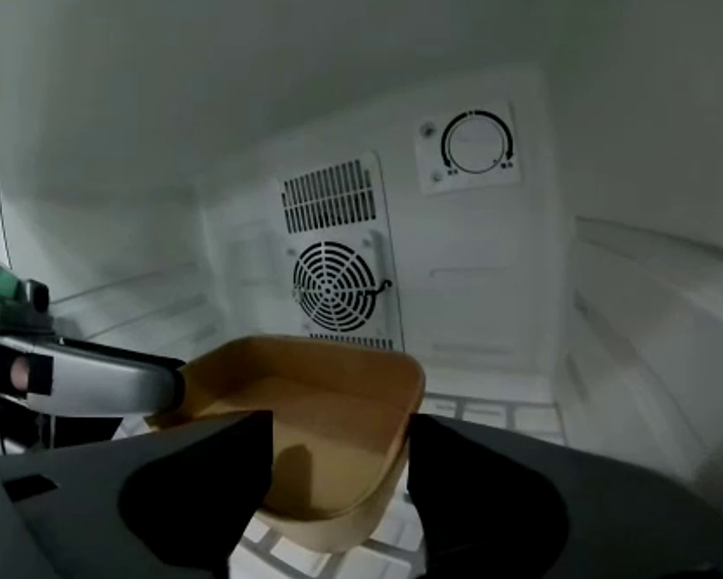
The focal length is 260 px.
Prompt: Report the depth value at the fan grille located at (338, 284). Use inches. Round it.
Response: 8 inches

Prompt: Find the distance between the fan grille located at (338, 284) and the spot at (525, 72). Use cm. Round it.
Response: 20 centimetres

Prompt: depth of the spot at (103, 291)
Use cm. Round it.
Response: 18 centimetres

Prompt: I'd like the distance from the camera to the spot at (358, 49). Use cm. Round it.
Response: 11 centimetres

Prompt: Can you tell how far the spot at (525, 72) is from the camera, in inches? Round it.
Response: 5 inches

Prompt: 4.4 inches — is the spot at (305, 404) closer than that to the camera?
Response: No

